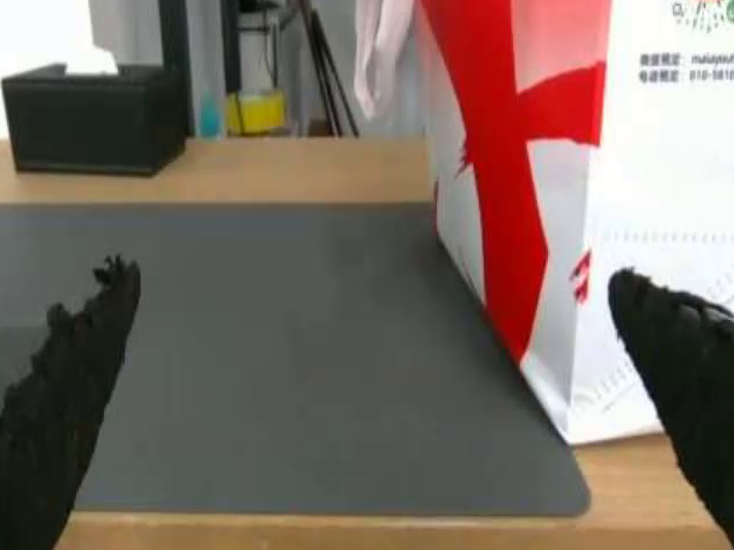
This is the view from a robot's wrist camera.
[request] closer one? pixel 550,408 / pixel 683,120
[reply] pixel 683,120
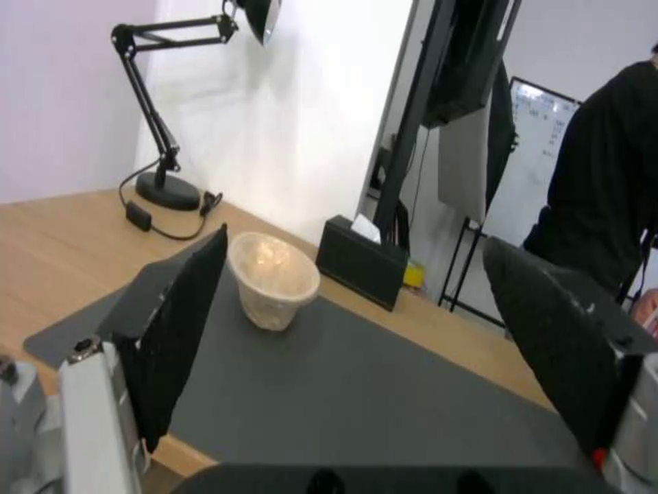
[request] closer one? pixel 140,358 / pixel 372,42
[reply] pixel 140,358
